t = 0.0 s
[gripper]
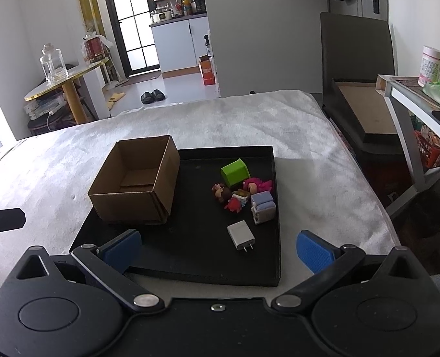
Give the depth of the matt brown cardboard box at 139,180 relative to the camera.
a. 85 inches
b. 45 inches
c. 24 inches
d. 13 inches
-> c. 24 inches
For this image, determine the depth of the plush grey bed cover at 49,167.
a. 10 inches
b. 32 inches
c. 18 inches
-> b. 32 inches
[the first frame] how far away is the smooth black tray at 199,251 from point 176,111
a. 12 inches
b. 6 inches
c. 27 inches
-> c. 27 inches
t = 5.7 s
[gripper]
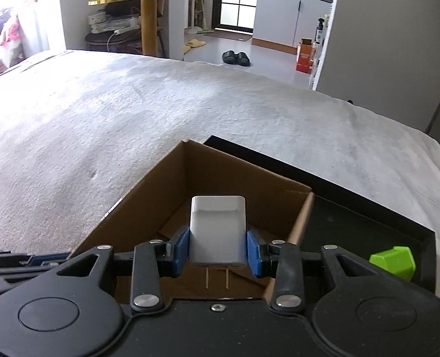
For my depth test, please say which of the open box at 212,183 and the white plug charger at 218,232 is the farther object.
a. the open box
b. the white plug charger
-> a. the open box
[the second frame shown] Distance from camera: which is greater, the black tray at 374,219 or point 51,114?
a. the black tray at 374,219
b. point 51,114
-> b. point 51,114
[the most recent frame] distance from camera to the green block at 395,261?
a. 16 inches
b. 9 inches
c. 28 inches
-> b. 9 inches
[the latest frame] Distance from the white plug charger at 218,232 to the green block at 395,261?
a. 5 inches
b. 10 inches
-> b. 10 inches
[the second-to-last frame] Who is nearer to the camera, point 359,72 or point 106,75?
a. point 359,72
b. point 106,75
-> a. point 359,72
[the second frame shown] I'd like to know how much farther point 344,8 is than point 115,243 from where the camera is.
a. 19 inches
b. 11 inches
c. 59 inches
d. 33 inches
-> d. 33 inches
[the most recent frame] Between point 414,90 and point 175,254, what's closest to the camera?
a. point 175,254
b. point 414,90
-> a. point 175,254
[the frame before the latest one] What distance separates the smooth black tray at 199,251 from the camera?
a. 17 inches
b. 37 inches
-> a. 17 inches
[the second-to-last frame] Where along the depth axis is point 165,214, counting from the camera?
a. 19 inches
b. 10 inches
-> a. 19 inches
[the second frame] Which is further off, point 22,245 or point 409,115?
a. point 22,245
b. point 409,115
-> b. point 409,115
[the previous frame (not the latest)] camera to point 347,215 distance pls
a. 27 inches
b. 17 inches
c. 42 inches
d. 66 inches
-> b. 17 inches
